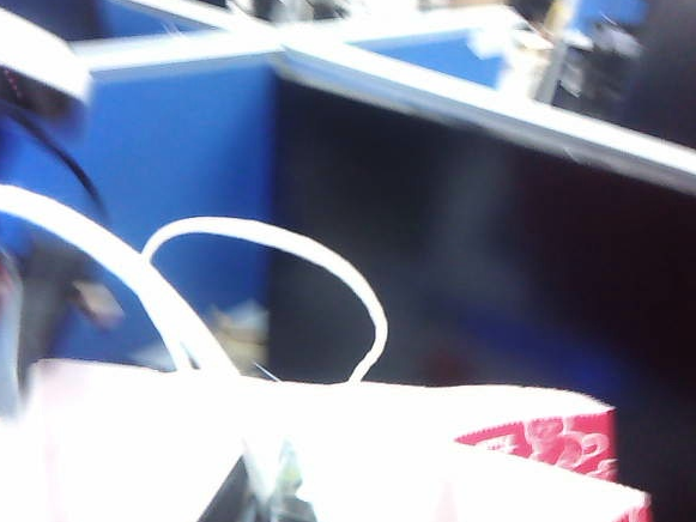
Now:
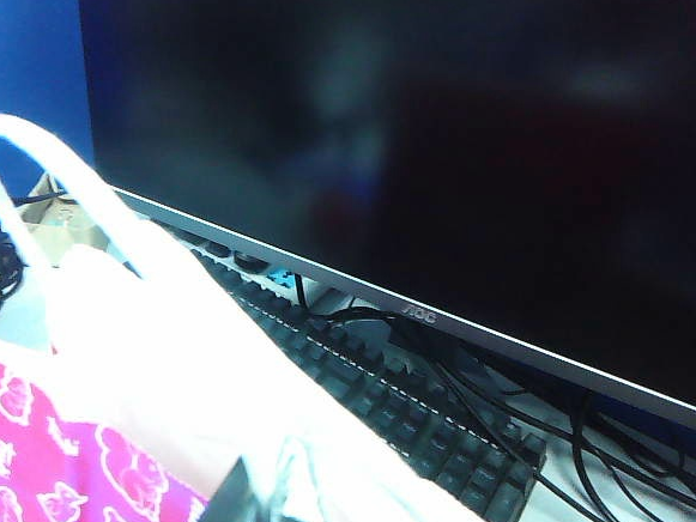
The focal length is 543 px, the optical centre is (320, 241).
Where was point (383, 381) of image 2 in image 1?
out of view
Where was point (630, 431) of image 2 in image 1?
out of view
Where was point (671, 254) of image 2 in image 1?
out of view
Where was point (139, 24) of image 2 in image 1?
[307, 291]
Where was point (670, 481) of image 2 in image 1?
out of view
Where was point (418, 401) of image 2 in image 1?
out of view
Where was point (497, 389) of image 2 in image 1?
out of view
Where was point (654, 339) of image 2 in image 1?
out of view
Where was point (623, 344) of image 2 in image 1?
out of view
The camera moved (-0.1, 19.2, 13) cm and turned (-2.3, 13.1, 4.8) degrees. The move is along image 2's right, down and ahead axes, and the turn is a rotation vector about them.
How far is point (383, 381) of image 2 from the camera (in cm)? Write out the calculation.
In image 1: out of view, so can't triangulate
Depth ≈ 46.4 cm
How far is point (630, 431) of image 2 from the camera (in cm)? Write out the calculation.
In image 1: out of view, so can't triangulate
Depth ≈ 49.9 cm
